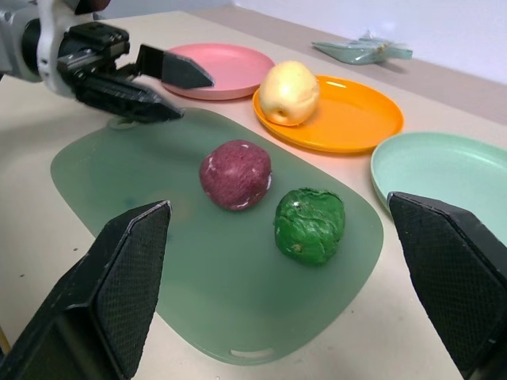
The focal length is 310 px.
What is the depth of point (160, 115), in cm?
24.9
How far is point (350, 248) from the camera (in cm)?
25.9
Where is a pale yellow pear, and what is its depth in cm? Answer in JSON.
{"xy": [289, 91], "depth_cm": 36.2}
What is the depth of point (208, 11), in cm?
83.5
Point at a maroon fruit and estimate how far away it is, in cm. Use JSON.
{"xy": [234, 173], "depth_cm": 26.5}
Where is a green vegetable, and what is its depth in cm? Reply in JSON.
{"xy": [309, 223], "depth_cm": 21.5}
